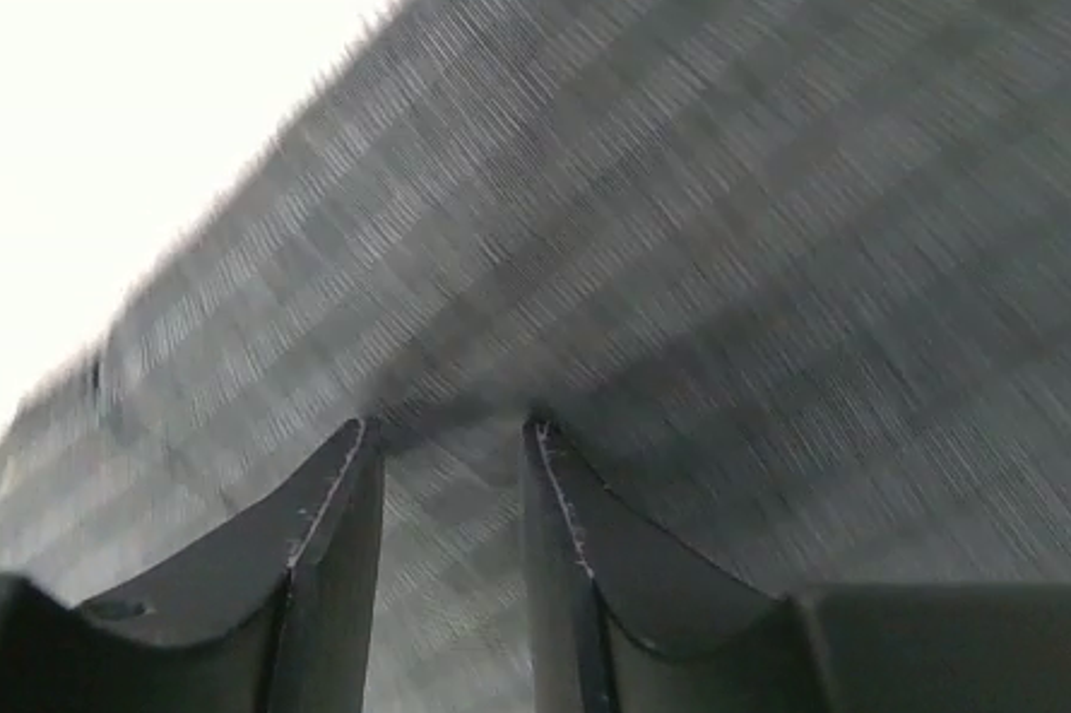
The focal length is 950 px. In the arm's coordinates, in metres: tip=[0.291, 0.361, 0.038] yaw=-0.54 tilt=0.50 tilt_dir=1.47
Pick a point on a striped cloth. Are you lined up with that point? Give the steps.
Striped cloth: at (761, 155)
Spot straight below the gripper: (449, 435)
Error right in the picture: about 0.042 m
Error up in the picture: about 0.047 m
Picture right, in the arm's axes = (cos(yaw), sin(yaw)) = (cos(-0.54), sin(-0.54)) = (0.858, -0.514)
Picture up, in the arm's axes = (-sin(yaw), cos(yaw)) = (0.514, 0.858)
Move = error right * picture right + error up * picture up = 0.042 * (0.858, -0.514) + 0.047 * (0.514, 0.858) = (0.060, 0.019) m
Goal = tip + move = (0.291, 0.361) + (0.060, 0.019) = (0.351, 0.380) m
Distance to move = sqrt(0.060^2 + 0.019^2) = 0.063 m
Lined up (within 0.02 m)? 0.063 >= 0.02, so no
